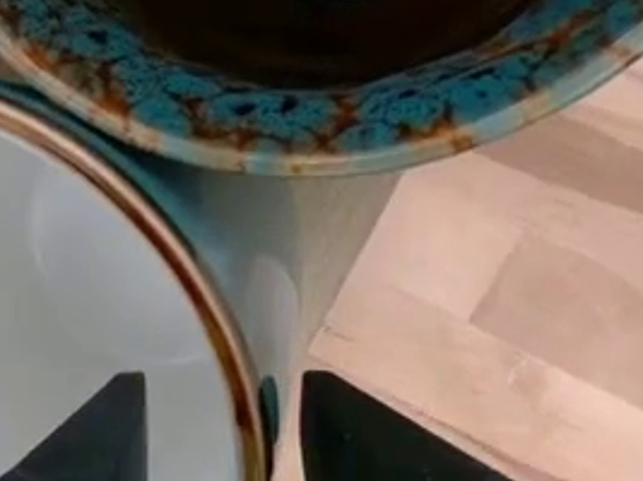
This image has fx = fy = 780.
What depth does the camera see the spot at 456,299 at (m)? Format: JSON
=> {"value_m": 0.355}
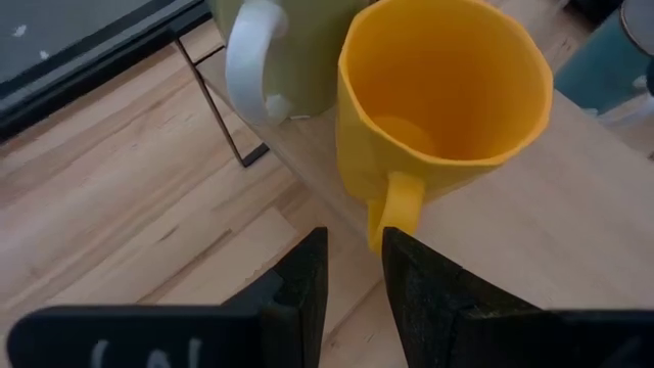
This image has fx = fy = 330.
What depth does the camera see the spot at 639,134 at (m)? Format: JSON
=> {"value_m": 0.428}
